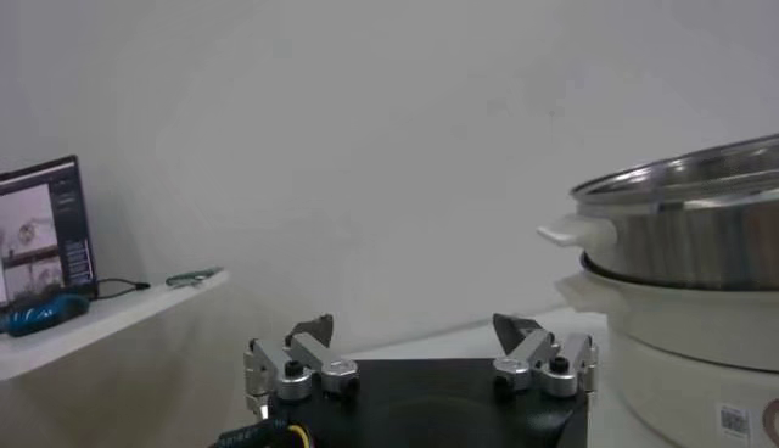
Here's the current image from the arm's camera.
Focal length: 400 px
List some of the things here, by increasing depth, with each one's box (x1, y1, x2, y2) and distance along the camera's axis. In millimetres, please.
white electric steamer pot: [539, 136, 779, 448]; 276 mm
blue computer mouse: [5, 293, 90, 336]; 459 mm
green object: [166, 267, 224, 287]; 578 mm
black laptop: [0, 156, 96, 308]; 691 mm

